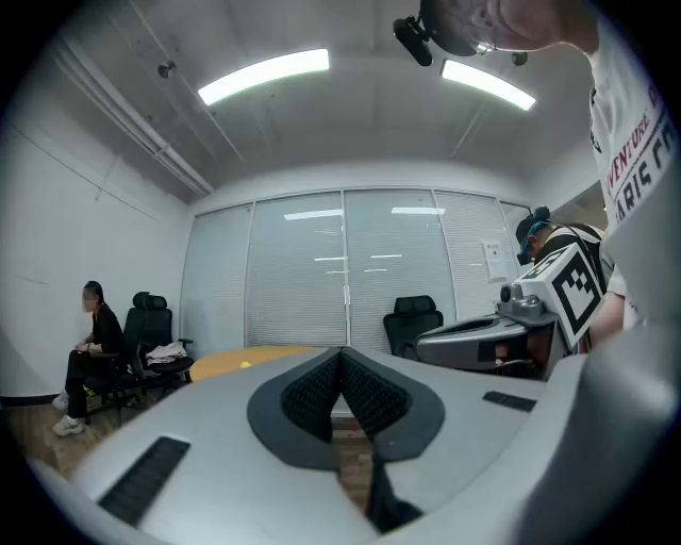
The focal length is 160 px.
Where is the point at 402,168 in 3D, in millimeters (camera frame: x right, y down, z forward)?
(789, -1270, 1747)

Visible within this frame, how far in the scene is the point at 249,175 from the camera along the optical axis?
6.284ft

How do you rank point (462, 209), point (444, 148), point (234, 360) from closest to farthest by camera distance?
point (234, 360)
point (462, 209)
point (444, 148)

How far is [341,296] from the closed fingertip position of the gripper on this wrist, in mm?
1382

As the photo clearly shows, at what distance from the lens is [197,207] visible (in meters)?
1.900

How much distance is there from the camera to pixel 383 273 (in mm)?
1493

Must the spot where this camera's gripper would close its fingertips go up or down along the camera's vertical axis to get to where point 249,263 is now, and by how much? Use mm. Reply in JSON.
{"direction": "up", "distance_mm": 123}

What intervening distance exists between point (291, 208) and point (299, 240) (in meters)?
0.431

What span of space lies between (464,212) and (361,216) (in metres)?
1.265

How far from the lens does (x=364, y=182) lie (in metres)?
1.730

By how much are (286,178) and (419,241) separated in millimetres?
1756

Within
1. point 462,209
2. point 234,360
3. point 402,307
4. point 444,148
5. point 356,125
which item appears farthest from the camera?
point 356,125

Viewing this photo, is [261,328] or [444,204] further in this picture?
[444,204]

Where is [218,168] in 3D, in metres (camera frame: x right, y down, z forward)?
(-2.019, -1.689, 2.037)

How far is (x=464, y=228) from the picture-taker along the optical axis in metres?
1.530

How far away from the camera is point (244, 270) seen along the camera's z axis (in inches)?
63.64

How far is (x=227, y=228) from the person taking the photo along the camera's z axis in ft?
5.786

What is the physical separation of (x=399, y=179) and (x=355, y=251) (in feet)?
3.537

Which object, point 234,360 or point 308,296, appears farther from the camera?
point 308,296

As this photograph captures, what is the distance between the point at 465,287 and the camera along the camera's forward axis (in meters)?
1.395

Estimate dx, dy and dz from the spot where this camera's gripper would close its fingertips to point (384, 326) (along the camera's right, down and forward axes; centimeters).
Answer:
(38.0, 43.6, 120.8)

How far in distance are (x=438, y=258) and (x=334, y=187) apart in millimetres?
1372

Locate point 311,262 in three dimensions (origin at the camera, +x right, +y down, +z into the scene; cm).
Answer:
(-28.3, -7.3, 157.2)

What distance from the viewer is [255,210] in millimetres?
1773

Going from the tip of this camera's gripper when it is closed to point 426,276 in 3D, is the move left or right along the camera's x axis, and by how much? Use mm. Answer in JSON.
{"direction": "right", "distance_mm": 833}

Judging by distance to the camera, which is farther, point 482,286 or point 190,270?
point 190,270

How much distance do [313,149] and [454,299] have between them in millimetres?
2537
